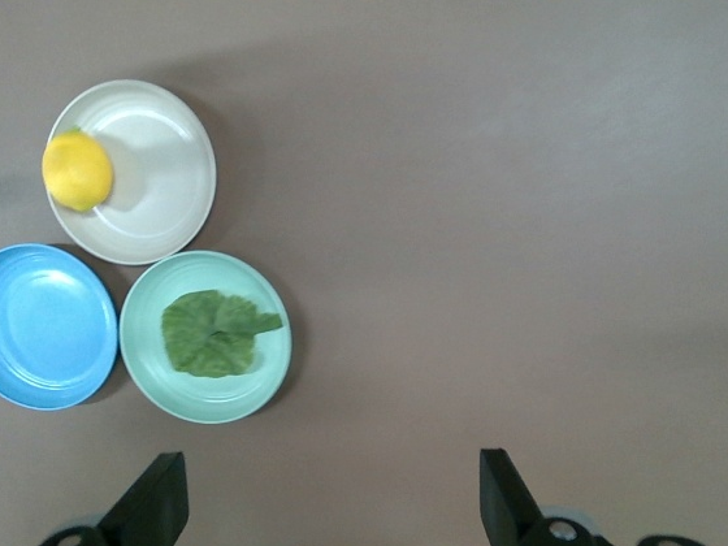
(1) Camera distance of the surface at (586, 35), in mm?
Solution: Around 496 mm.
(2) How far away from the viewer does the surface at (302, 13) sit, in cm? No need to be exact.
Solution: That's 52 cm.
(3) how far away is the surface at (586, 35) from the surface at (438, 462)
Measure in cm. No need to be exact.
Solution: 48 cm or so.
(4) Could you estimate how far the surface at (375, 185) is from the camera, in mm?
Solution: About 539 mm from the camera.
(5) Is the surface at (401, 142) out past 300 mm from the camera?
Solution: Yes.
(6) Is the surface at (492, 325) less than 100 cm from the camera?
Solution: Yes.
